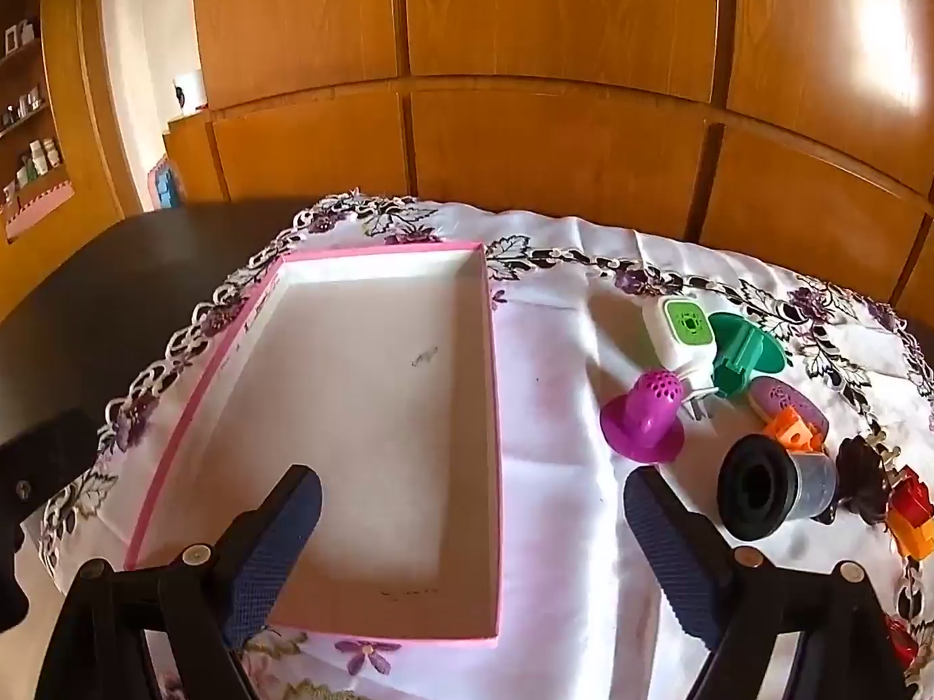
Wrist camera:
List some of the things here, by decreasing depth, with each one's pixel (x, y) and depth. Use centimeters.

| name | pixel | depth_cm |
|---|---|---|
| white pink box | [371, 370] | 27.9 |
| green plastic toy | [744, 348] | 25.6 |
| green white plug-in device | [682, 336] | 25.4 |
| purple oval object | [768, 396] | 23.6 |
| purple plastic toy | [643, 425] | 22.3 |
| orange plastic clip | [787, 427] | 19.9 |

